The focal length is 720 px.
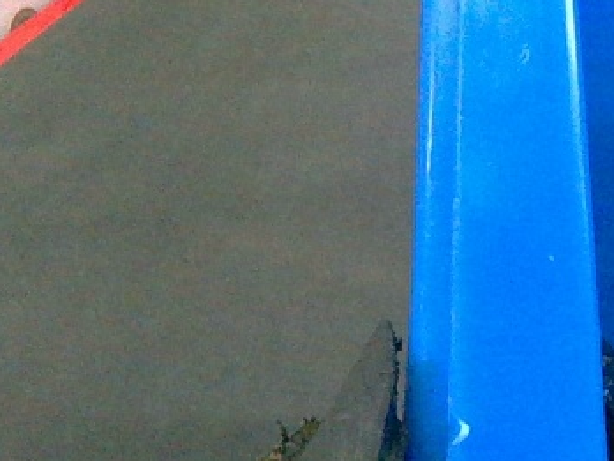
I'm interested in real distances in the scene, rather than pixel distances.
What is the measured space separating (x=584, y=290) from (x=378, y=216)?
47.9 centimetres

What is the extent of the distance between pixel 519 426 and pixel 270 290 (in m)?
0.430

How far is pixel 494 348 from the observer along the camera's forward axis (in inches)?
2.74

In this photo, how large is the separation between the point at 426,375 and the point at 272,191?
522mm

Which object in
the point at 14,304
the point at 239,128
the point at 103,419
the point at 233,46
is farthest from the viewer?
the point at 233,46

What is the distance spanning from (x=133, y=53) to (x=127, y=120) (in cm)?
16.0

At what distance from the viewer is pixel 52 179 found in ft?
2.106

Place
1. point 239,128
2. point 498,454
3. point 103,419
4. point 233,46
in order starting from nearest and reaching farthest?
point 498,454, point 103,419, point 239,128, point 233,46

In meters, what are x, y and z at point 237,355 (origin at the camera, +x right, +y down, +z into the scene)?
(-0.040, 0.075, 0.451)

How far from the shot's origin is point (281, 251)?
0.526 m

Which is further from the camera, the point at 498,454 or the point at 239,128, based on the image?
the point at 239,128

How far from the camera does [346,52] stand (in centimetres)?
79.6

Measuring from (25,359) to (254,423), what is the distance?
15.6 cm

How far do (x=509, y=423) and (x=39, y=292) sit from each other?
49.8cm

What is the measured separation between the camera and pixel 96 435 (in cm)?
42.0

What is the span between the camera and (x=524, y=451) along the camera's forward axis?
0.216 ft

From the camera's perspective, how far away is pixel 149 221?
576 millimetres

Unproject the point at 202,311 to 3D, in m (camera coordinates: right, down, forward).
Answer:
(-0.066, 0.052, 0.487)

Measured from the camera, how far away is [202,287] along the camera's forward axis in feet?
1.657

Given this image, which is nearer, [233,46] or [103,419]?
[103,419]

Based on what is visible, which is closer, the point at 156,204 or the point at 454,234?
the point at 454,234

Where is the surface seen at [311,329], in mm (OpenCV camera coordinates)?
(4, 62, 460)

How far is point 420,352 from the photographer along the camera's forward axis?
74mm
